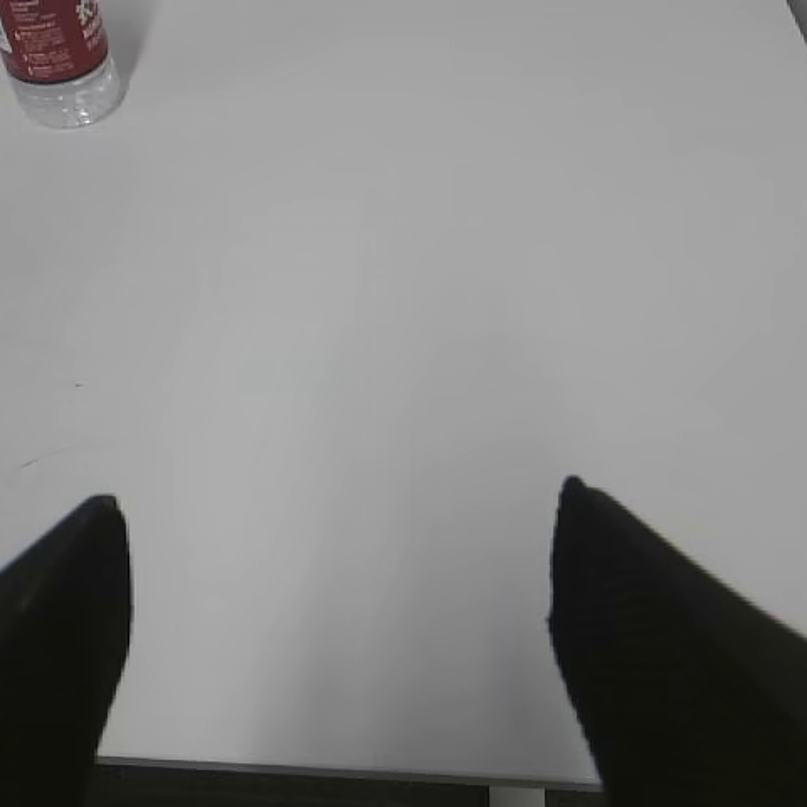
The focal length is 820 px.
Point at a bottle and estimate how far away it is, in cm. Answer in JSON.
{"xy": [51, 41], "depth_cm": 46.6}
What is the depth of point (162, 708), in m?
0.315
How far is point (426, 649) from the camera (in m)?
0.327
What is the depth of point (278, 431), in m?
0.387
